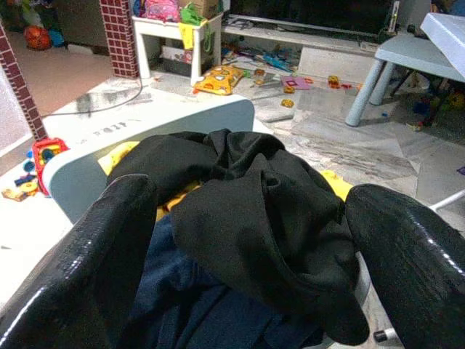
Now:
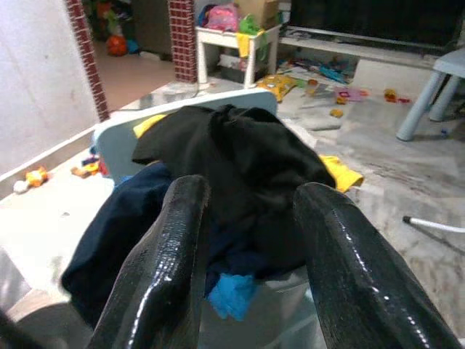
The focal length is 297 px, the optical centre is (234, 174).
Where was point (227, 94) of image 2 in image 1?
[199, 106]
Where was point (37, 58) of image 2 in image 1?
out of view
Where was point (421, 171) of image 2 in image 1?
[371, 155]
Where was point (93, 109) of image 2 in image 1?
[20, 117]
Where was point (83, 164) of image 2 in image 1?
[17, 184]
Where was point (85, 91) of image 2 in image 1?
[7, 97]
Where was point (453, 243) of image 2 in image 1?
hidden
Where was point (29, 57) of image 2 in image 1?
out of view
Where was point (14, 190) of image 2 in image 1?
out of view
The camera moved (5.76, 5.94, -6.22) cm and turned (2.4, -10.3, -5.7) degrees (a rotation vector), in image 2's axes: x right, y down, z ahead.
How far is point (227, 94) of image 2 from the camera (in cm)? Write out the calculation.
In image 1: (199, 106)
Lens distortion: small
With the camera's turn undone = (199, 106) rotated by (-2.4, 10.3, 5.7) degrees = (259, 119)
Disparity in x = 259 - 227 = 32 px
Pixels from centre = 259 - 234 = 25 px
Depth = (focal length * move right - pixels from centre * move ahead) / disparity = (297 * 5.76 - 25 * (-6.22)) / 32 = (1710.72 - (-155.5)) / 32 = 1866.22 / 32 = 58.3 cm
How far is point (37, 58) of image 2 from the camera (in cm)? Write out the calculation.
In image 1: out of view, so can't triangulate
Depth ≈ 115.2 cm
